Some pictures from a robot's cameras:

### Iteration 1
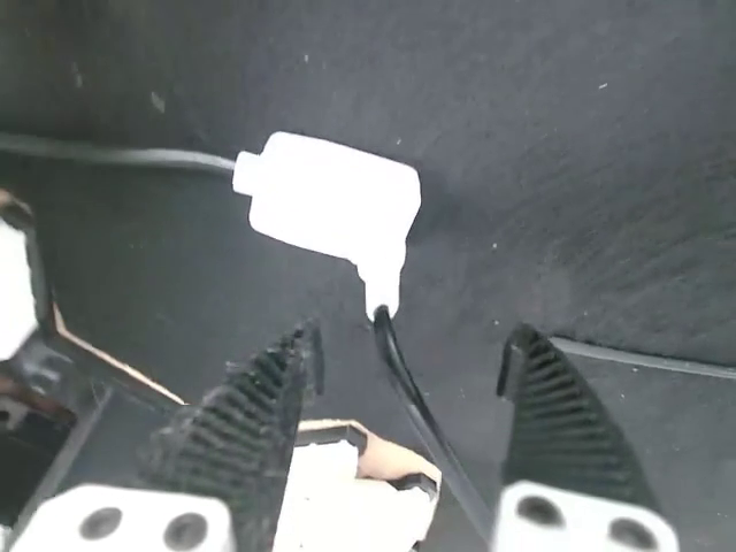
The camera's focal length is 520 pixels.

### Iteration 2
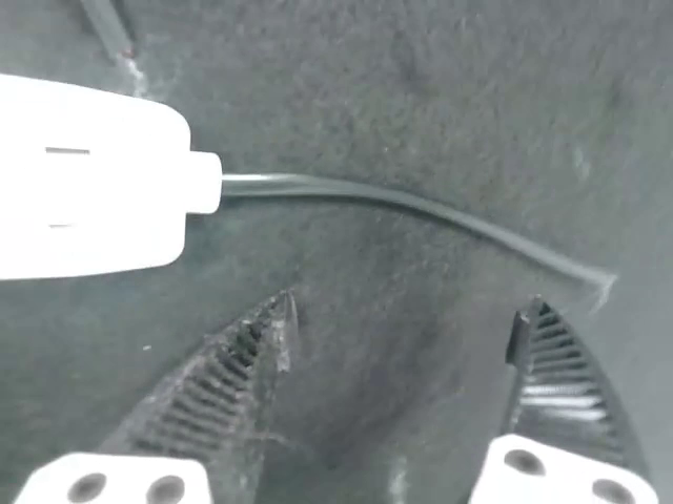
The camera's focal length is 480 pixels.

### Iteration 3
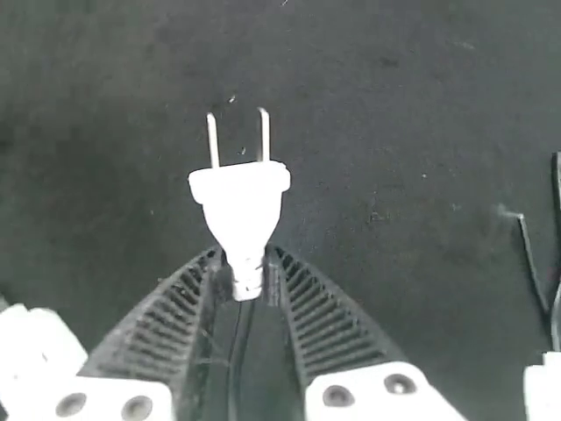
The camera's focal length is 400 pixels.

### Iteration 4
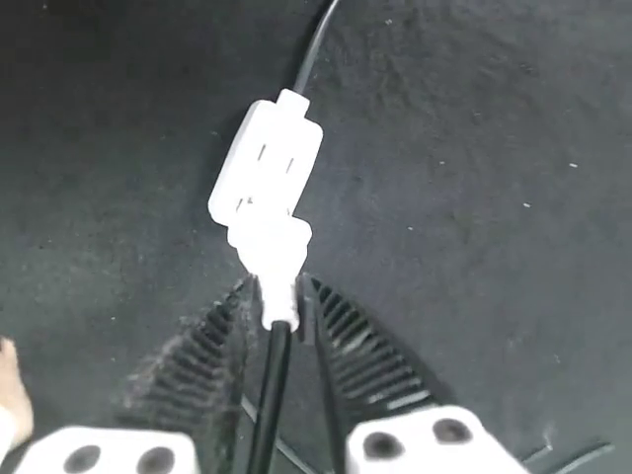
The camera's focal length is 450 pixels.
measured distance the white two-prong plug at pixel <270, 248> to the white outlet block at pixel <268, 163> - 4.9 cm
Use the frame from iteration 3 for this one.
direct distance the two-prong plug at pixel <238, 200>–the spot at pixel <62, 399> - 6.1 cm
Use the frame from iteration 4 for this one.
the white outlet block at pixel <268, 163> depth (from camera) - 17.1 cm
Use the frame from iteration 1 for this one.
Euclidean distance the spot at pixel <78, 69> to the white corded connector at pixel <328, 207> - 8.4 cm
